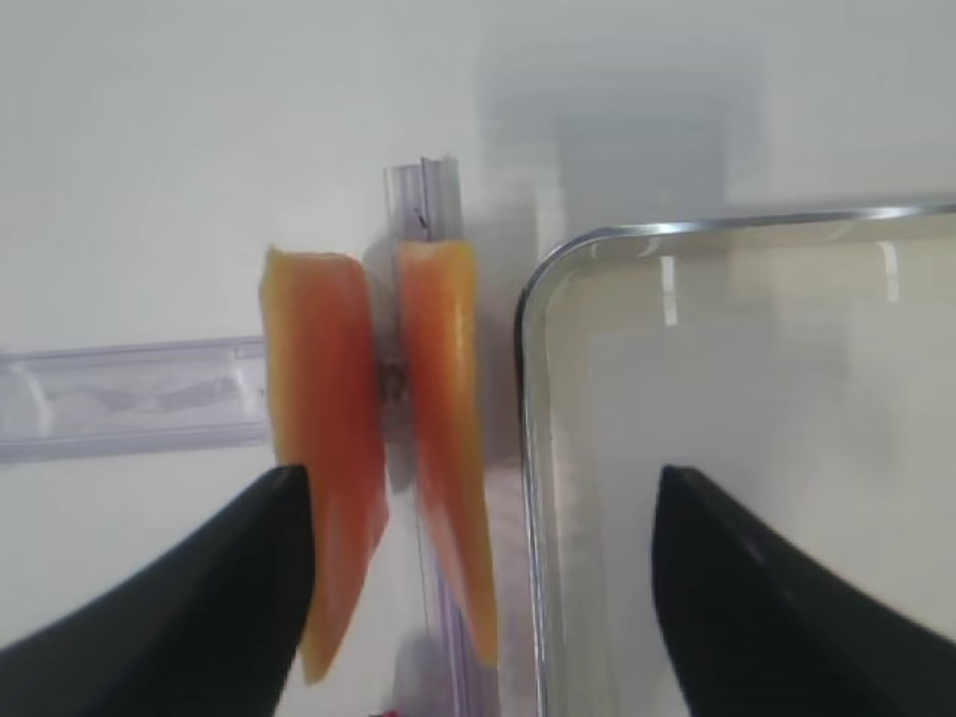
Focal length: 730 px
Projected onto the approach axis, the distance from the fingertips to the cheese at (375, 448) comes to 81 millimetres.
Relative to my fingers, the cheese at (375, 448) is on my left.
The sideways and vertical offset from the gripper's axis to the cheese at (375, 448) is 30 millimetres left and 40 millimetres down.
